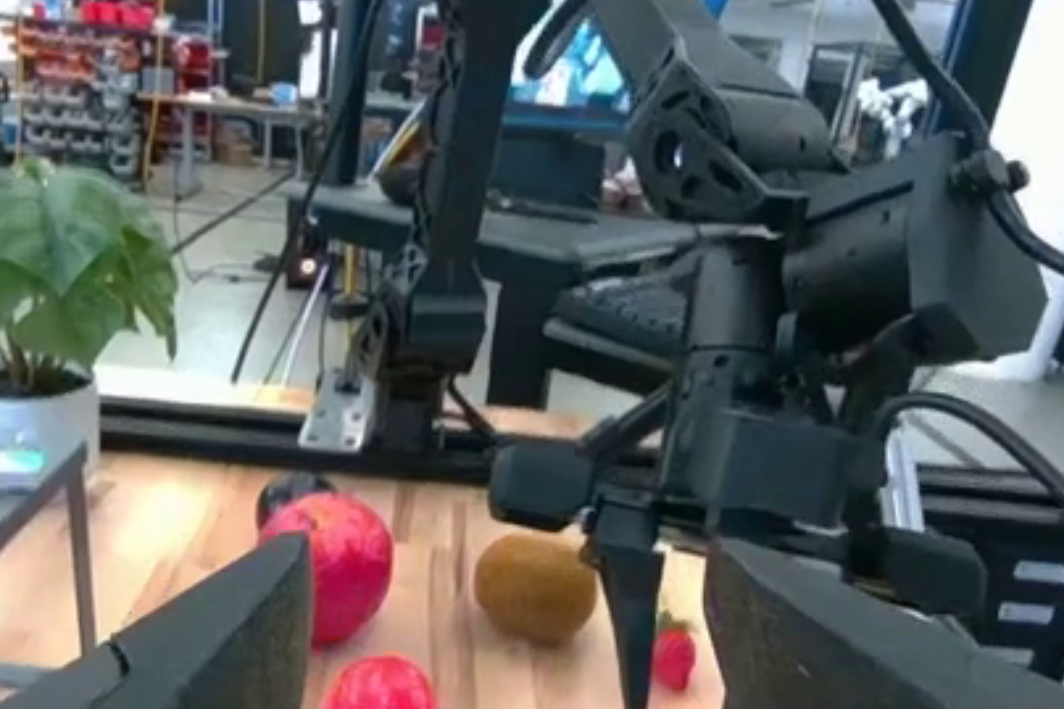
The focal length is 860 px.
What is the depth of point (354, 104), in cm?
107.8
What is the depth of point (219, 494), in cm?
63.1
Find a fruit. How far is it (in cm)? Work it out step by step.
Position in the image: (341, 523)
Endpoints: (305, 498), (367, 620)
Span in the image = sqrt((367 - 305)**2 + (620 - 498)**2) = 137 px
Real span ~ 7.6 cm
Distance = focal length * real span / span in the image = 860 * 7.6 / 137 = 47.7 cm
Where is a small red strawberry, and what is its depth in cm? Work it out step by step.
Position in the image: (675, 649)
Endpoints: (670, 688), (680, 620)
Span in the image = sqrt((680 - 670)**2 + (688 - 620)**2) = 69 px
Real span ~ 3.7 cm
Distance = focal length * real span / span in the image = 860 * 3.7 / 69 = 46.1 cm
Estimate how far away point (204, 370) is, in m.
3.17
